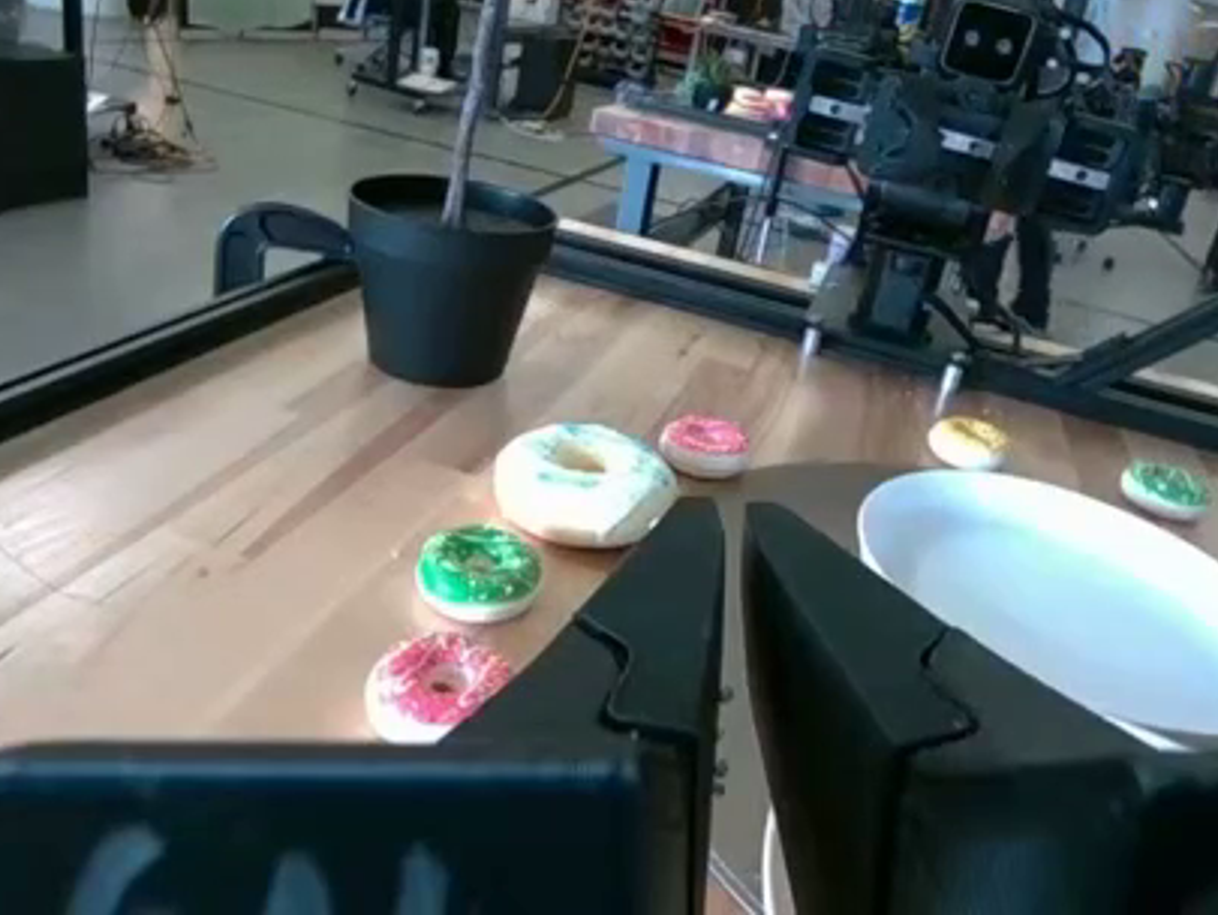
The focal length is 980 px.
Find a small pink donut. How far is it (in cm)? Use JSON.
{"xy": [443, 672], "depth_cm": 32.3}
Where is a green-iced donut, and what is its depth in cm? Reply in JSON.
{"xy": [482, 570], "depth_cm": 37.9}
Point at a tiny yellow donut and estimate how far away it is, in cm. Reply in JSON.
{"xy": [963, 437], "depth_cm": 61.8}
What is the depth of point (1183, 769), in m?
0.036
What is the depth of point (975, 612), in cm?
43.5
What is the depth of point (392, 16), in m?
4.794
